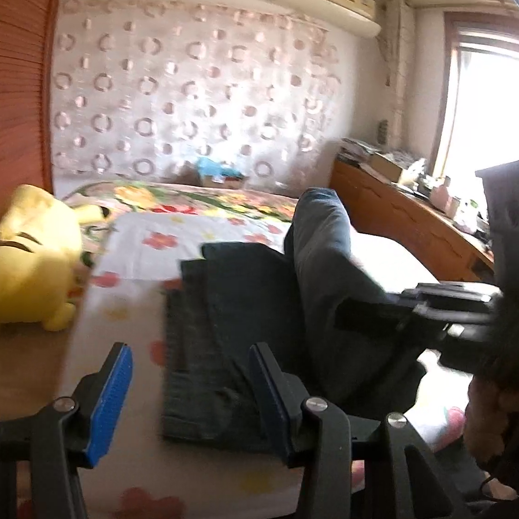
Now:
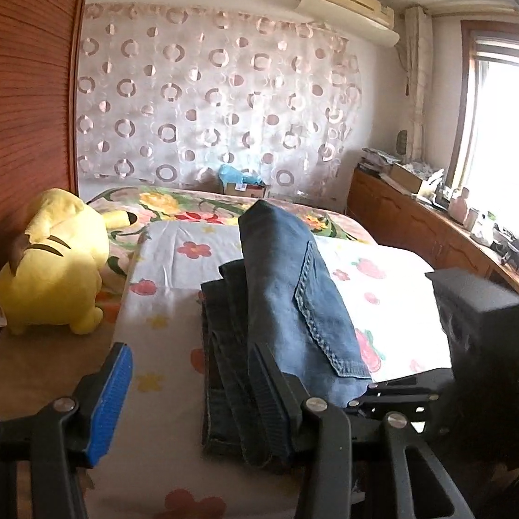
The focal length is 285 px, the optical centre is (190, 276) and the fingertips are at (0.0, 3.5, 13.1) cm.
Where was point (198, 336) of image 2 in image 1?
[160, 327]
